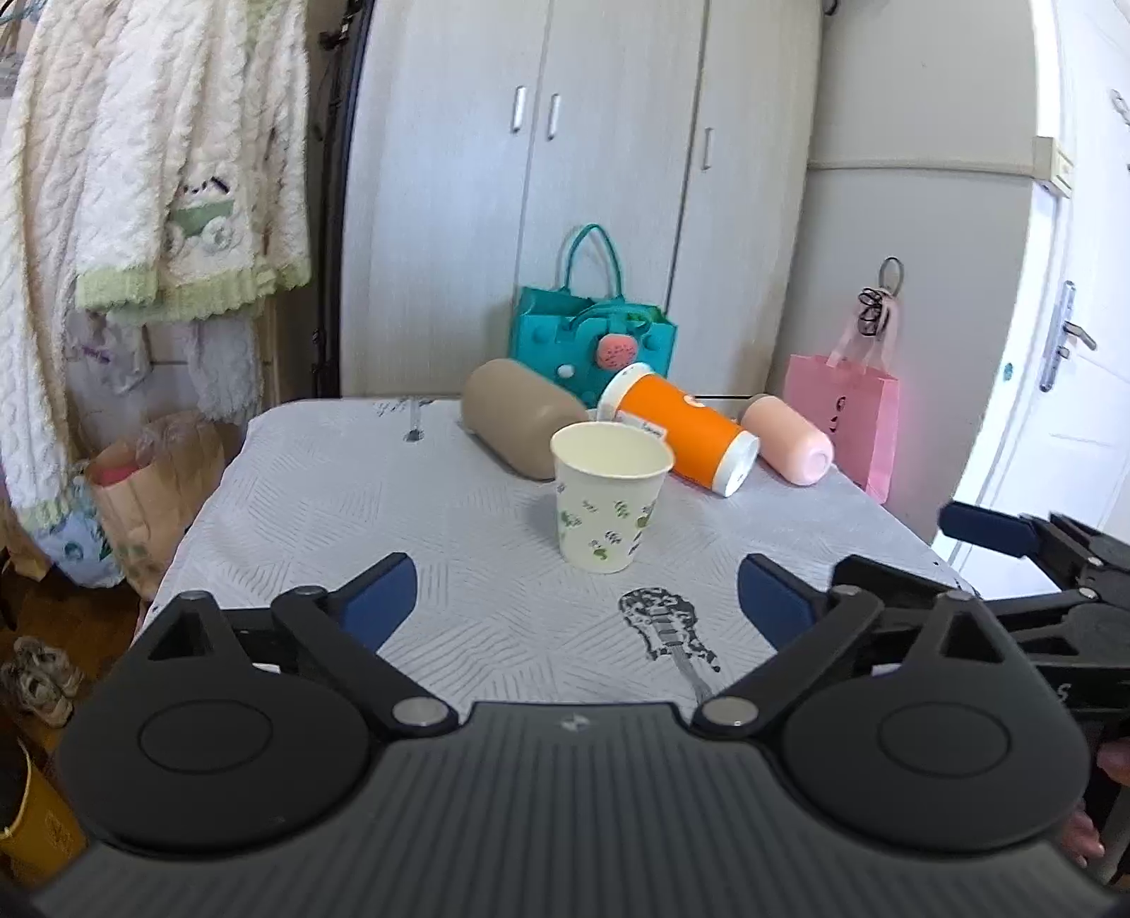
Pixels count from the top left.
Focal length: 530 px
Q1. Express, in the camera's frame, the shift needed to bring the paper cup @ (590, 514) to the location of the orange cup @ (715, 454): left/right, up/down, forward/back. I need it in cm. Use signs: + is right and up and forward.
A1. [11.0, 3.1, 12.3]

Q2. Is the paper cup @ (590, 514) positioned on the right or on the left of the pink bottle @ (794, 448), as seen in the image?
A2. left

Q3. Consider the tan bottle @ (512, 406). Is the orange cup @ (715, 454) to its right or its left in the image?
A3. right

Q4. Does the width of the paper cup @ (590, 514) exceed 4 cm? Return a boolean.
A4. true

Q5. In terms of distance from the camera, is the paper cup @ (590, 514) closer or farther than the pink bottle @ (794, 448)?
A5. closer

